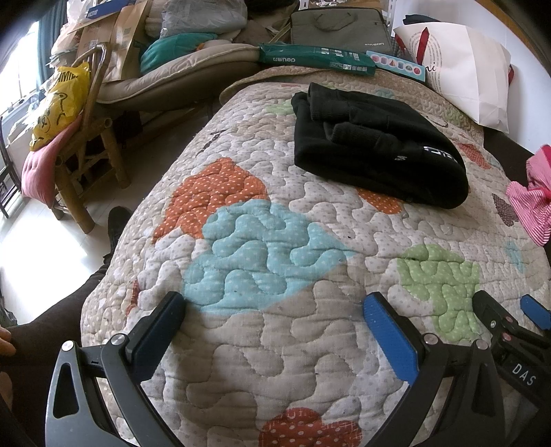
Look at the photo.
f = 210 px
**Depth to pixel x=226, y=121, please.**
26.9 cm.

**Which sits closer to the camera, pixel x=311, y=307 or pixel x=424, y=127, in this frame?**
Pixel x=311, y=307.

**please estimate depth for pixel x=210, y=127**
27.7 cm.

**Ranking pixel x=180, y=386 and pixel x=322, y=291 by distance from the camera, which comes out farther?**
Pixel x=322, y=291.

**What's the z-distance of pixel x=237, y=167 from the camera?**
18.1 cm.

**dist pixel x=180, y=386 to pixel x=311, y=307?**
7.8 cm.

